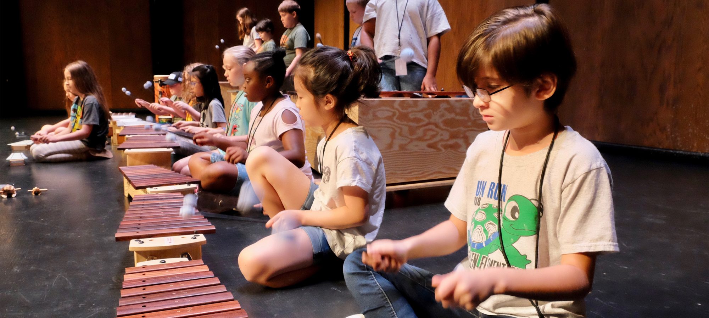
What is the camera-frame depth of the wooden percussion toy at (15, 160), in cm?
539.5
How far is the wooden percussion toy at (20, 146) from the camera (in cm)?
628.1
